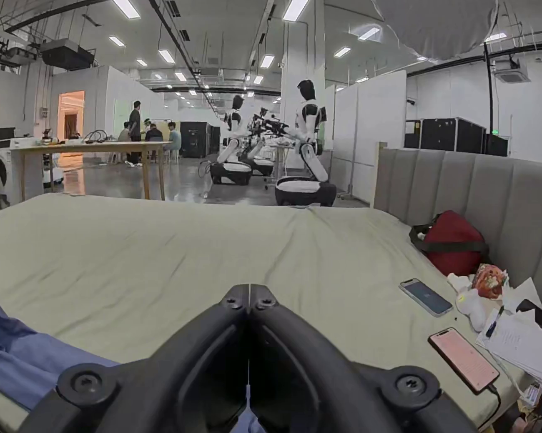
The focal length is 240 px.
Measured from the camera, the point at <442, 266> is 1.9ft away.
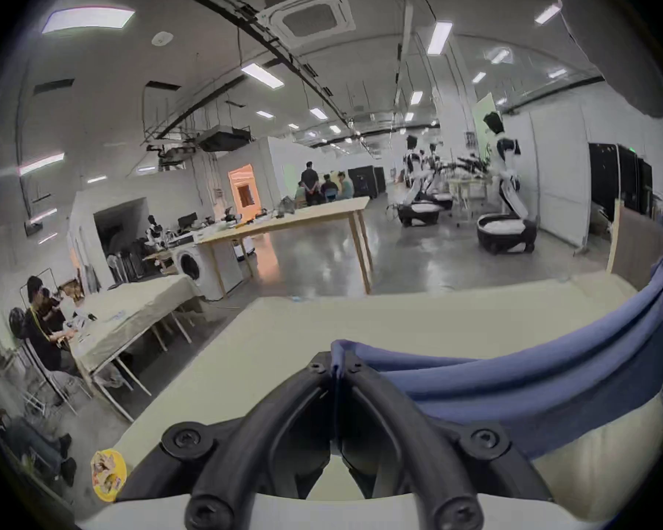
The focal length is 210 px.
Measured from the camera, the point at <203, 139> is 15.3ft away.
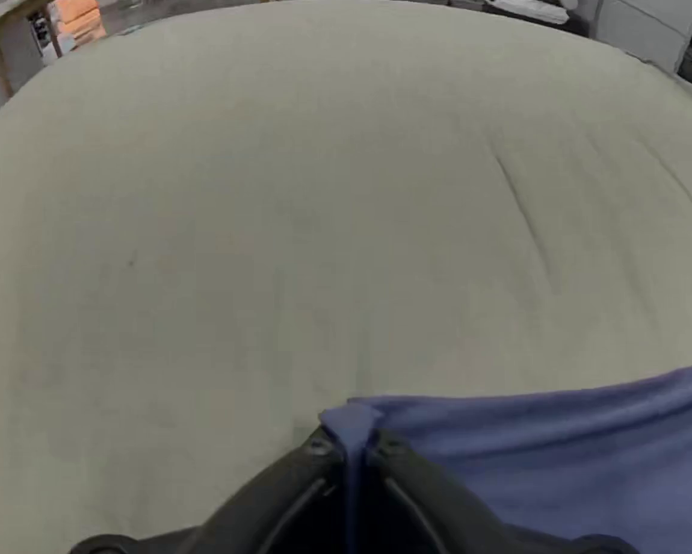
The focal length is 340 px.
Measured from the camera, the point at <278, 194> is 0.6ft away.
